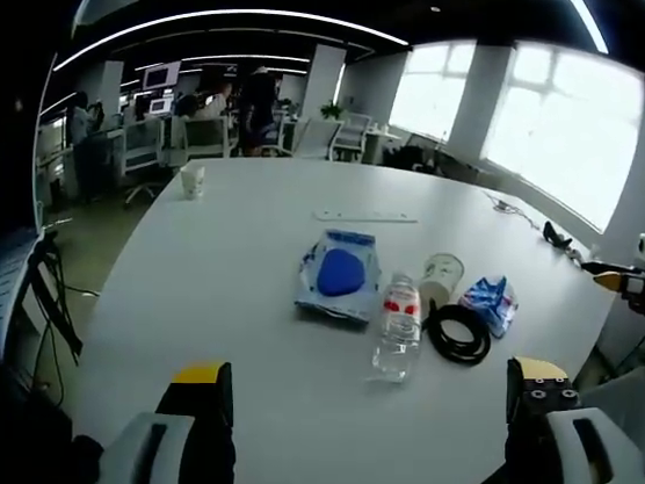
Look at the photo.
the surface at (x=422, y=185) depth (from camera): 1.038 m
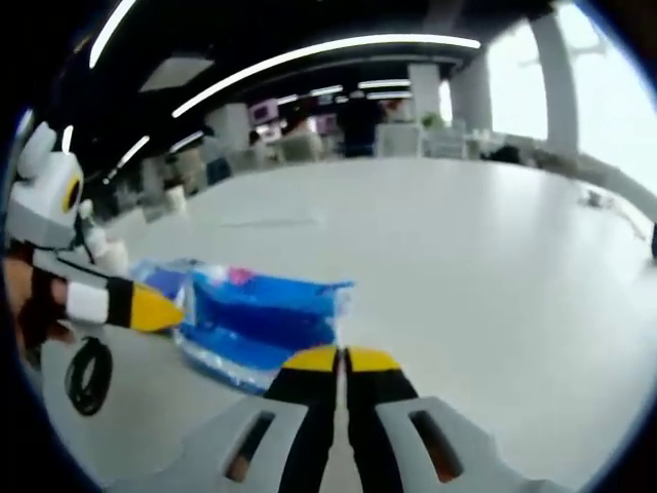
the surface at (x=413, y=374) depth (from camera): 0.115 m
